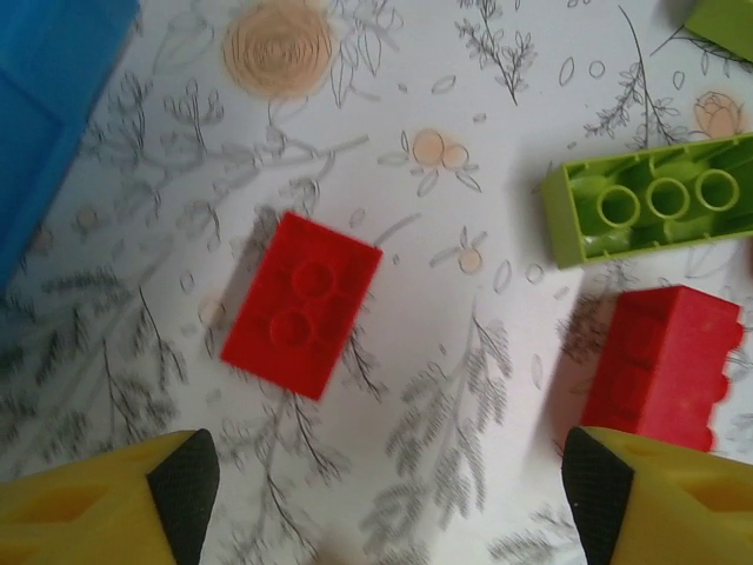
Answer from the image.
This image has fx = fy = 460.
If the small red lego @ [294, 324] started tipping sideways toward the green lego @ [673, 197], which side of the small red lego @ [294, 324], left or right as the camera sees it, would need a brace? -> right
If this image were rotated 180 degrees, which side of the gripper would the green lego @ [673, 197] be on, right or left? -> left
